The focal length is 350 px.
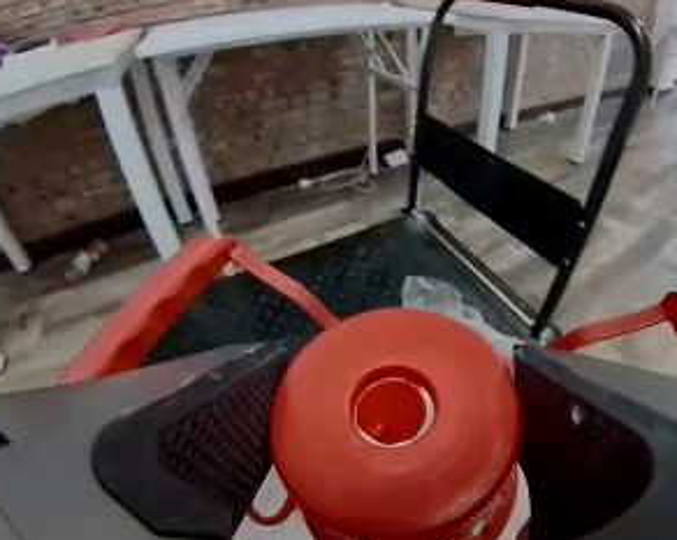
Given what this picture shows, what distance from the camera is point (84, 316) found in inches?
43.04

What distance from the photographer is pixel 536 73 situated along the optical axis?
1670 millimetres

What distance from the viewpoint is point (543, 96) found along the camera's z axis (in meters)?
1.81

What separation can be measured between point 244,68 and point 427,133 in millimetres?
799

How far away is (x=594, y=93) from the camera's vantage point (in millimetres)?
1205

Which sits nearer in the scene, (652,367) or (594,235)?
(652,367)

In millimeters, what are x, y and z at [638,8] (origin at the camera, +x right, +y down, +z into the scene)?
(2386, -1992, 1635)

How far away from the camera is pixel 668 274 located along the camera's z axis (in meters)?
0.92

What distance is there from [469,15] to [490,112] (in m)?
0.34

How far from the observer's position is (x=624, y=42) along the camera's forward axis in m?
1.82

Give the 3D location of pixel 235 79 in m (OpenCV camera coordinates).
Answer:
(-0.405, -0.678, 1.160)

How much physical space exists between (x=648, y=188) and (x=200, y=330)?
191.6 cm

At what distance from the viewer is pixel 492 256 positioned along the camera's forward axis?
1118 millimetres

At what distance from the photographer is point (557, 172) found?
143.3 cm

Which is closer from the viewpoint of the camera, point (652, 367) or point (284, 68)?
point (652, 367)

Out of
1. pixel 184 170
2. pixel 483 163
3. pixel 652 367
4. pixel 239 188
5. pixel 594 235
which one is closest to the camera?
pixel 483 163

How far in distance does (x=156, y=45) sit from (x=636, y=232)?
5.507 ft

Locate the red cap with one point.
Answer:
[392, 422]
